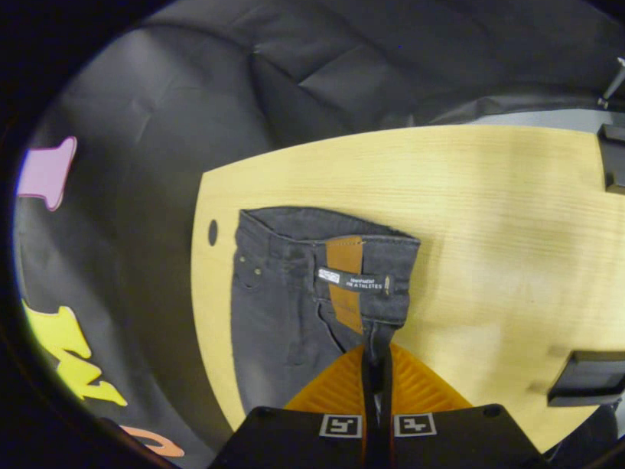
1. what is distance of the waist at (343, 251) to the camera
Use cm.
20 cm
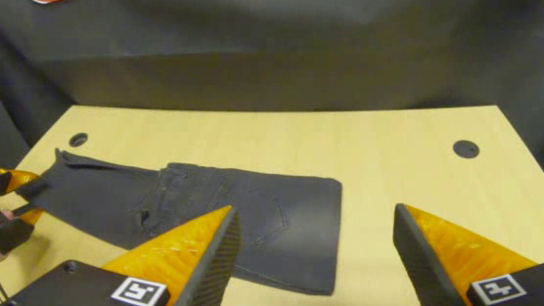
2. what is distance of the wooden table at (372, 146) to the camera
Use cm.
56 cm
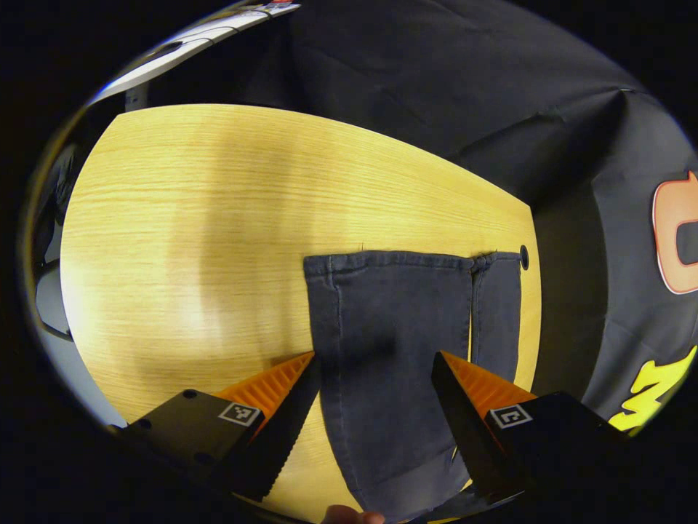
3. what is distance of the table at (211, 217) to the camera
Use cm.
13 cm
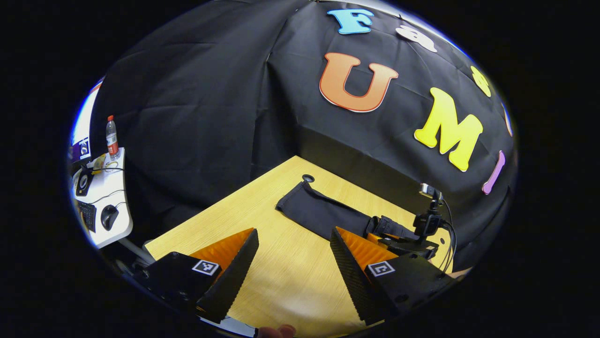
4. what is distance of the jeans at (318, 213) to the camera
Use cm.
46 cm
